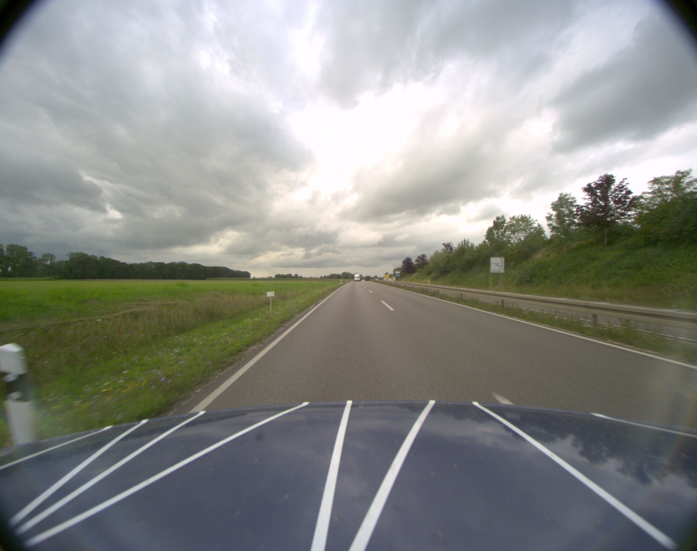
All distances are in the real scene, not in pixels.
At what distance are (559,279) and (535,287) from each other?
2.45 m

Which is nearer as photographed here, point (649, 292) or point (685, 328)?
point (685, 328)

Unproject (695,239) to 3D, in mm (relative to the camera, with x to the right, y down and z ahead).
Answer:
(25075, -2832, 17736)

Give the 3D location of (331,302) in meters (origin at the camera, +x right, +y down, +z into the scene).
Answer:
(-1.18, 1.53, 15.38)

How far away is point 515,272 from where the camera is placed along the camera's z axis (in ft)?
96.0

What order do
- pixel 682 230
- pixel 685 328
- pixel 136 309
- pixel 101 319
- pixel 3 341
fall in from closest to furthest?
pixel 685 328, pixel 3 341, pixel 101 319, pixel 136 309, pixel 682 230

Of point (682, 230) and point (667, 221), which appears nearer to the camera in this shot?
point (682, 230)

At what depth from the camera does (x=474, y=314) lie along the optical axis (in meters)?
10.1

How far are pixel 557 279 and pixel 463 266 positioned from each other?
83.6 feet

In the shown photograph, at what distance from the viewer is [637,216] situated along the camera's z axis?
2311 centimetres

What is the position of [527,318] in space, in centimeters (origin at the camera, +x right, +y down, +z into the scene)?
(674, 153, 927)

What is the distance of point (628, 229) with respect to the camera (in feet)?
82.7

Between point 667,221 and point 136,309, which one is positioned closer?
point 136,309

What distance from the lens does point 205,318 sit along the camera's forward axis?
9579 mm

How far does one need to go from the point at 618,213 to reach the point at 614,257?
635cm

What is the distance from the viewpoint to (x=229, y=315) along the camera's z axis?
437 inches

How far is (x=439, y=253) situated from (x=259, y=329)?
63982 millimetres

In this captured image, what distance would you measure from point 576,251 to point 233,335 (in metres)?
37.4

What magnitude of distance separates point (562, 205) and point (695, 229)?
1346 centimetres

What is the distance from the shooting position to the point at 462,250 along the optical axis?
52860 mm

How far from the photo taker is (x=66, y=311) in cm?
659

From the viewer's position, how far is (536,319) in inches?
345

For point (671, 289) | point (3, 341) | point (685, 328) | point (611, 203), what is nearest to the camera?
point (685, 328)
